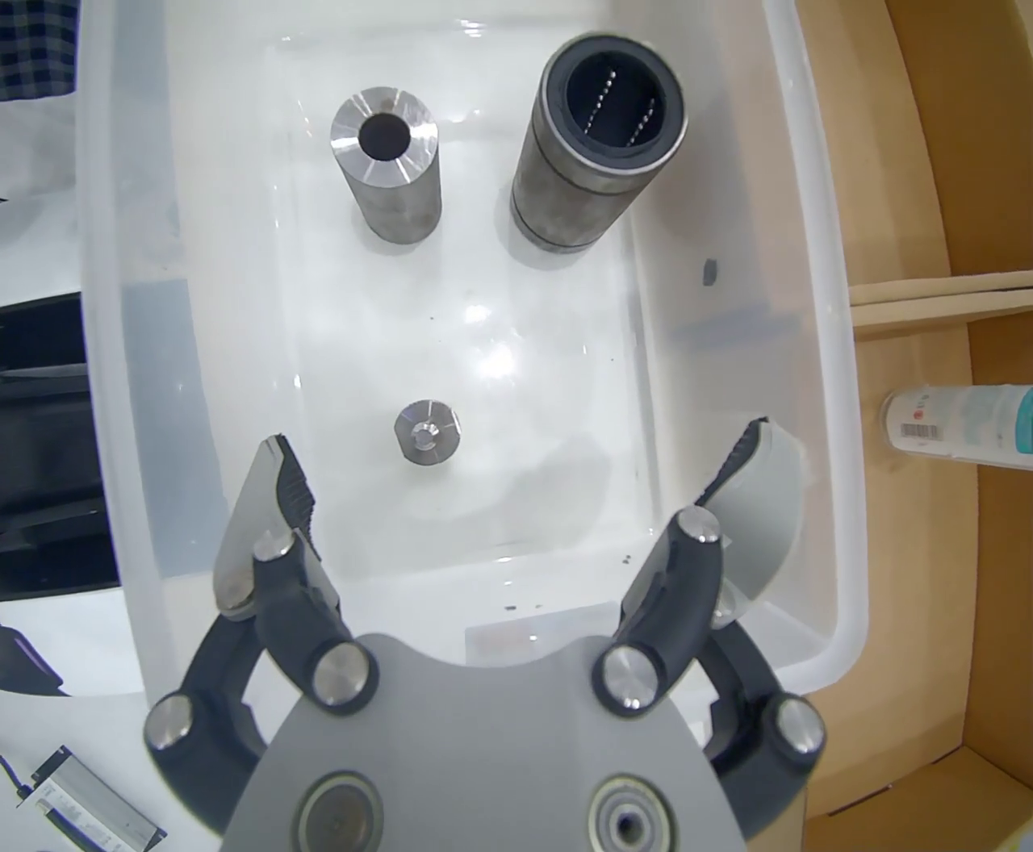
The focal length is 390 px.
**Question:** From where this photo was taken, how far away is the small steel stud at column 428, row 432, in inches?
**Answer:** 5.4

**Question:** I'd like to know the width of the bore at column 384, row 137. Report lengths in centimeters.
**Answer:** 1.8

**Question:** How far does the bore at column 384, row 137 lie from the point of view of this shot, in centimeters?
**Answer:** 13.7

